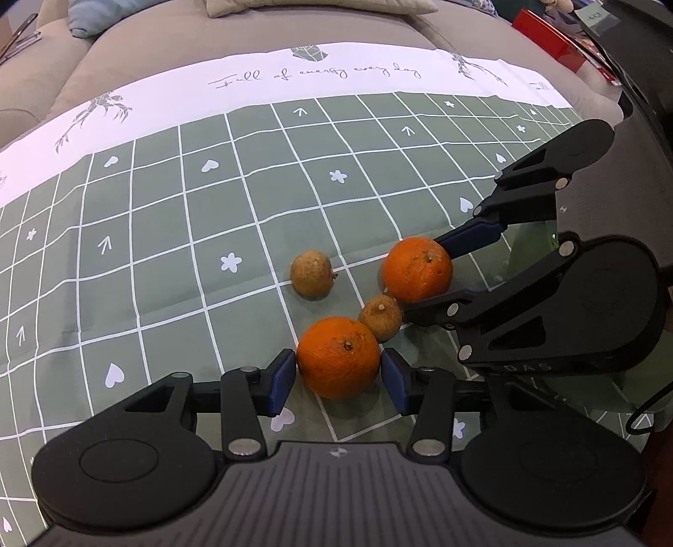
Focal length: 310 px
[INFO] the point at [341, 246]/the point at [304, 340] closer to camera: the point at [304, 340]
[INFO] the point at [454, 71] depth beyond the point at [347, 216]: 15.9 cm
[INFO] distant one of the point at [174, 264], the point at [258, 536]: the point at [174, 264]
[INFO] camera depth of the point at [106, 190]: 21.0 cm
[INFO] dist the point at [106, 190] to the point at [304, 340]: 22.1 cm
